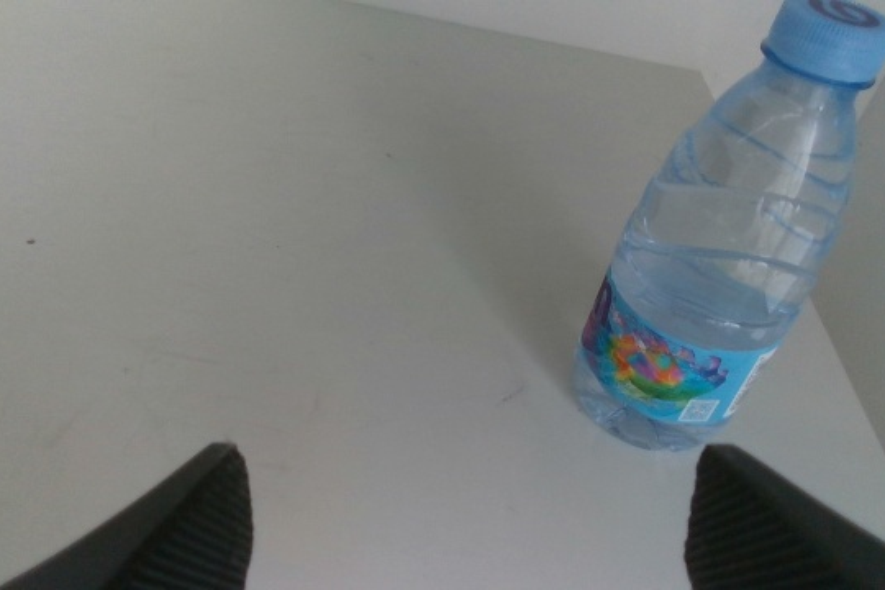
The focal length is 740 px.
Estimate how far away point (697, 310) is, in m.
0.242
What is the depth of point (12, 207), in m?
0.328
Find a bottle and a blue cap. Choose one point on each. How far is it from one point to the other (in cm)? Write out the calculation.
Bottle: pixel (733, 226), depth ≈ 22.8 cm
Blue cap: pixel (831, 38), depth ≈ 19.7 cm
Gap across the image ≈ 4.9 cm
Depth gap = 22.8 - 19.7 = 3.1 cm
Distance = √(gap across the image² + depth gap²) = √(4.9² + 3.1²) = 5.8 cm
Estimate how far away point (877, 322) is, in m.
0.552
